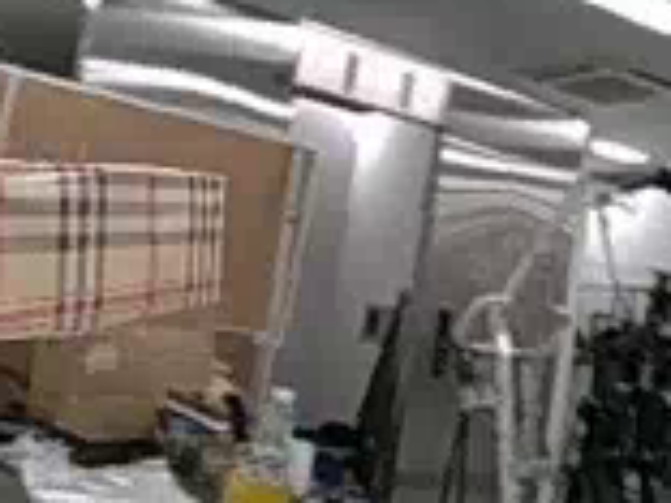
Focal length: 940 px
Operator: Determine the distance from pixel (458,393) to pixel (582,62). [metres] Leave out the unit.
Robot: 2.08
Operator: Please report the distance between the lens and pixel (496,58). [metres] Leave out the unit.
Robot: 5.60
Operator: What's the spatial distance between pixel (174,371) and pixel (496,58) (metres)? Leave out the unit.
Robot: 4.09
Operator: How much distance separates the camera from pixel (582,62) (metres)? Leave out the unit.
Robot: 5.47
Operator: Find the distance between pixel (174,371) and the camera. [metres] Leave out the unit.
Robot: 2.00
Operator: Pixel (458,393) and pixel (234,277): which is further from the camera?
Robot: pixel (458,393)
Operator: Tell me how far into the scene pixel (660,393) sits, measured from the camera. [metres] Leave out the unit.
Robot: 3.18
